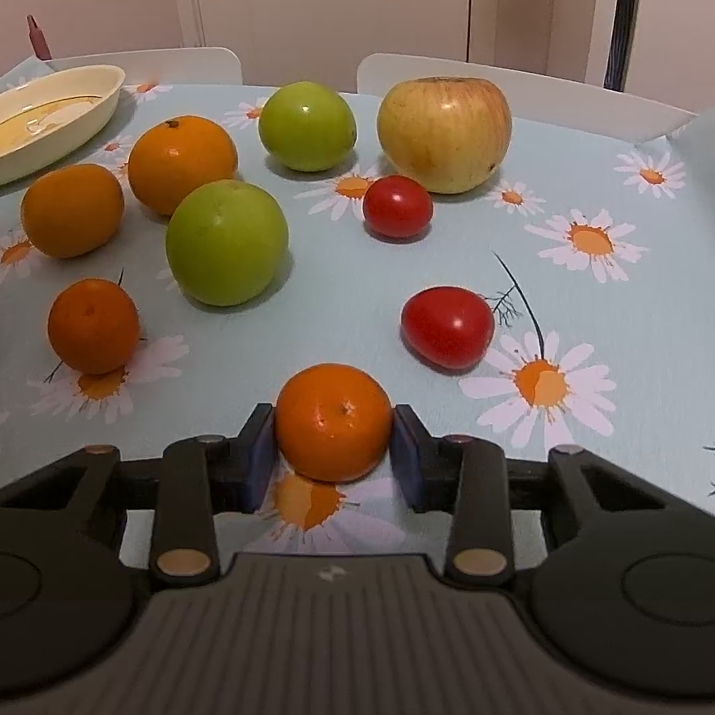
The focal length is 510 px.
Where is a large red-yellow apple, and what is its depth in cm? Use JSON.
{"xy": [445, 128], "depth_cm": 23.5}
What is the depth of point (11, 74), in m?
0.427
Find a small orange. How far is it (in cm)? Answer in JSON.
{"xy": [332, 413], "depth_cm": 13.1}
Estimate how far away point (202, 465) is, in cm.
8.6
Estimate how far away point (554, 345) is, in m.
0.193
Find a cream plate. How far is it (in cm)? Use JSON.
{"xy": [42, 120], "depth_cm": 40.7}
